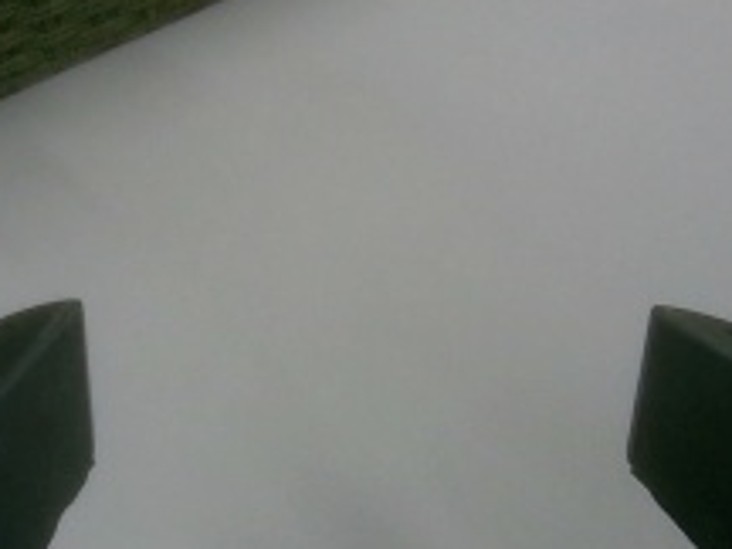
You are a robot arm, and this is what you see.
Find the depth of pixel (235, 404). 8.6 inches
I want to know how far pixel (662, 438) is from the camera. 3.8 inches
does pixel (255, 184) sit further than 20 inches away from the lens No
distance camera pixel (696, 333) 3.6 inches
